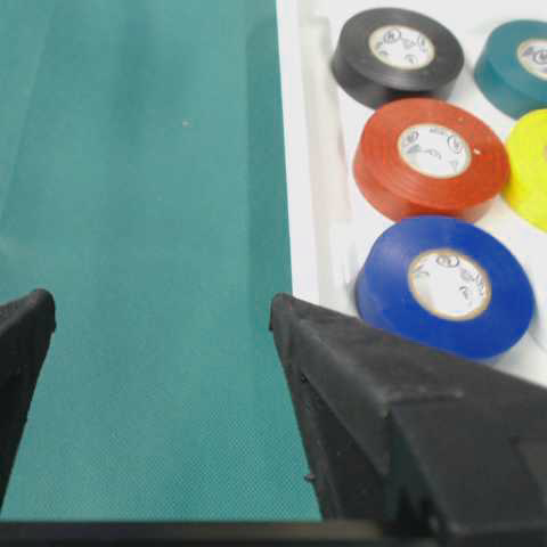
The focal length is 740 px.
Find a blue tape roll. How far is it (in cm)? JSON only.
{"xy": [439, 284], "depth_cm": 33.2}
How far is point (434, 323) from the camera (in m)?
0.315
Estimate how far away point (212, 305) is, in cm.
33.9
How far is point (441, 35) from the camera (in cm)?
42.3
